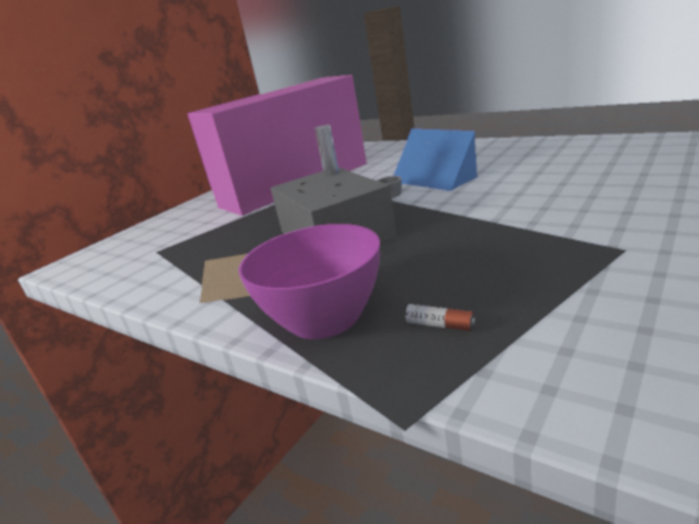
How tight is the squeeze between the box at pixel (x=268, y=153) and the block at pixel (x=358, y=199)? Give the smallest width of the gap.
11.8 cm
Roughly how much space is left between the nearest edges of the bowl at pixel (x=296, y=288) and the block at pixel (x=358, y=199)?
4.8 cm
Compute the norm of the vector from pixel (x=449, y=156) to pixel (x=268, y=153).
25.9 cm
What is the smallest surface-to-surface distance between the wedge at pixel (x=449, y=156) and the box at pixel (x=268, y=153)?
11.4 cm
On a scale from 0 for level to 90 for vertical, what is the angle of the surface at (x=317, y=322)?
62 degrees
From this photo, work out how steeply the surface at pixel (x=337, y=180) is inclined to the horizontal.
3 degrees
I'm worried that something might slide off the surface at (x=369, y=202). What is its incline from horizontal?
90 degrees
